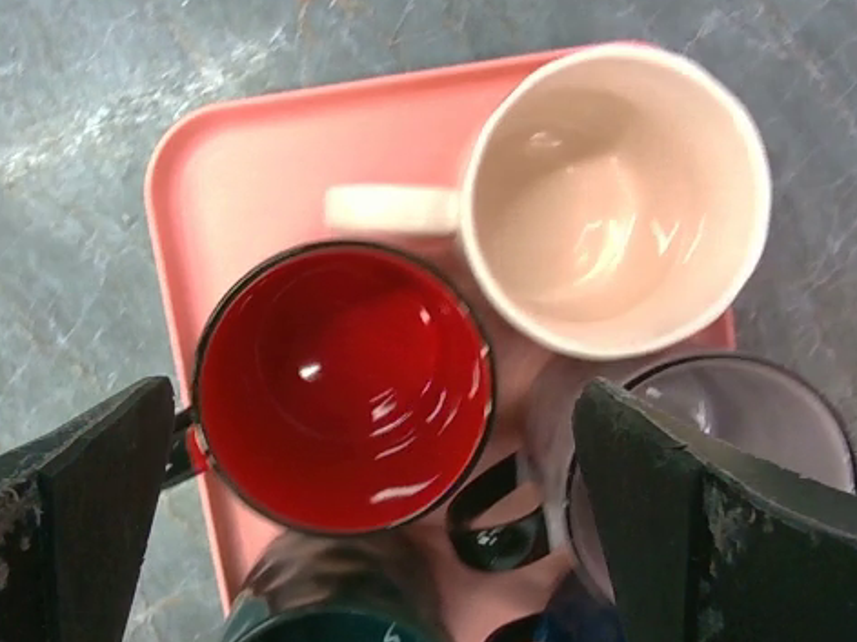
1. Of the two ends of the x-interval covering the cream mug at (608,208) and the red mug at (341,411), which, left or right, is set by the red mug at (341,411)?
left
2. Suppose the red mug at (341,411) and the cream mug at (608,208) swapped spots. In the image, which side of the cream mug at (608,208) would the red mug at (341,411) then be on: left or right?
right
